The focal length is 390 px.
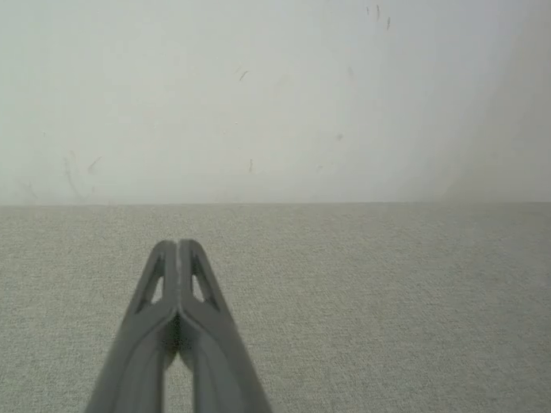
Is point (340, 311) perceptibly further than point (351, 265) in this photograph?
No

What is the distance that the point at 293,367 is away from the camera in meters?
0.254

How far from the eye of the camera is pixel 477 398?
0.265m

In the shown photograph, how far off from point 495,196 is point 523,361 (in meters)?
0.503

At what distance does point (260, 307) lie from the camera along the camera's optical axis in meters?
0.297

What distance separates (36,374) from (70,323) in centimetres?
4.2

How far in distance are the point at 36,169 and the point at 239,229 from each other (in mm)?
325

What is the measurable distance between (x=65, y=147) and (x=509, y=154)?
2.260 feet

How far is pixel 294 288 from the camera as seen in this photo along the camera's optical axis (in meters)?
0.324

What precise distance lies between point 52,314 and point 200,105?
34.7 centimetres

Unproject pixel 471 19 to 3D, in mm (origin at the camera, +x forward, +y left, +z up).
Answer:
(566, -255, 248)

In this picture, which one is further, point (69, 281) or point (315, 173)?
point (315, 173)

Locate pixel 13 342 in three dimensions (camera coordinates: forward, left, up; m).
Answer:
(0.228, 0.169, -0.090)

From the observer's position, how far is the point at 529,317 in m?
0.342

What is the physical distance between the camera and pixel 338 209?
0.480 m

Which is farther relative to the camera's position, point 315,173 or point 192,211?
point 315,173

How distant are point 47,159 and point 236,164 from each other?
273 mm

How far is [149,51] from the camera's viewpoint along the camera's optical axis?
0.467 m

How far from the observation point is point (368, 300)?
0.327 m

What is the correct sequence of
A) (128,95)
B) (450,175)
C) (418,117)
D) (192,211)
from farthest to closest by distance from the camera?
(450,175) > (418,117) > (128,95) > (192,211)

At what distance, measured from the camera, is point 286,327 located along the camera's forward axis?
0.927ft

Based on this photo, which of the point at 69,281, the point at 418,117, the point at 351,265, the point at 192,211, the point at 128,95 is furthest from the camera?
the point at 418,117

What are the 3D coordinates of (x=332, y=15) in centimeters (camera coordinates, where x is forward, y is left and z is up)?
(51.0, -7.0, 24.0)
